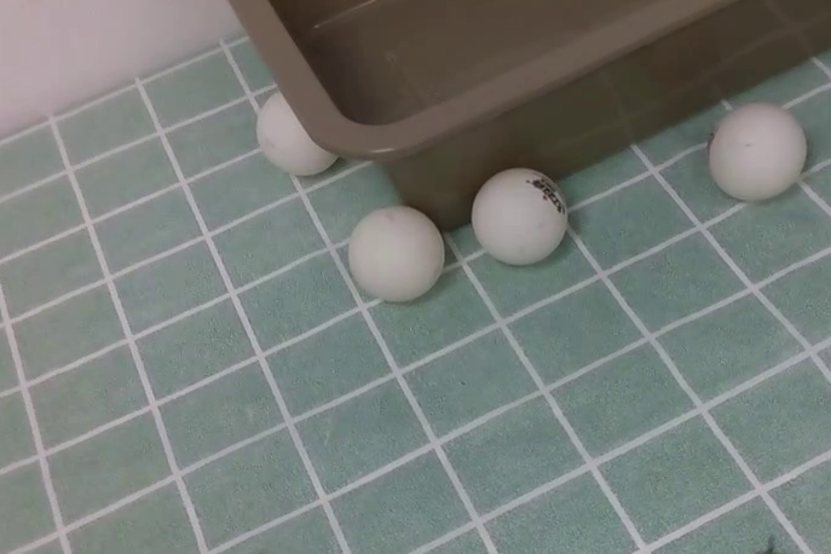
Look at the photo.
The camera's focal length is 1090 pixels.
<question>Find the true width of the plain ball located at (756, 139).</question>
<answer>Approximately 39 mm.</answer>
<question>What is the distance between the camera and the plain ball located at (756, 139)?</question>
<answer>Approximately 436 mm.</answer>
